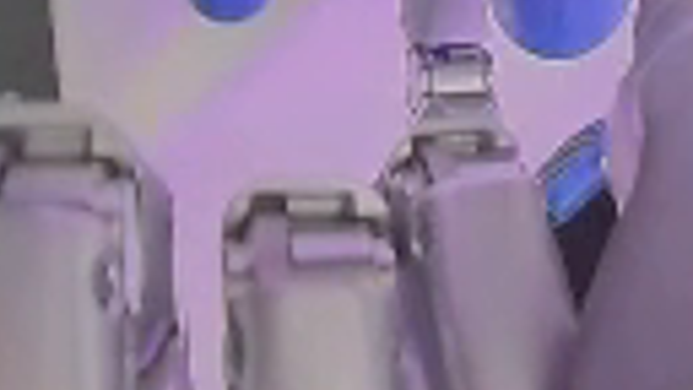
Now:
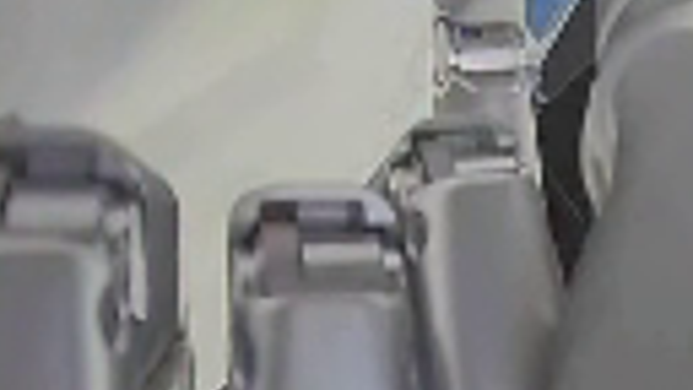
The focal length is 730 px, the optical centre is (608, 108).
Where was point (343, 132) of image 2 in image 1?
[558, 95]
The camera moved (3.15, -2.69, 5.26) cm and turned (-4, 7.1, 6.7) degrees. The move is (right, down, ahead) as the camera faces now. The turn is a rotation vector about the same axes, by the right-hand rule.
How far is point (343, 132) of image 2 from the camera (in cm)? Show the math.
Match in image 1: (558, 95)
Lens distortion: too large to triangulate
Depth by eye ≈ 23.9 cm
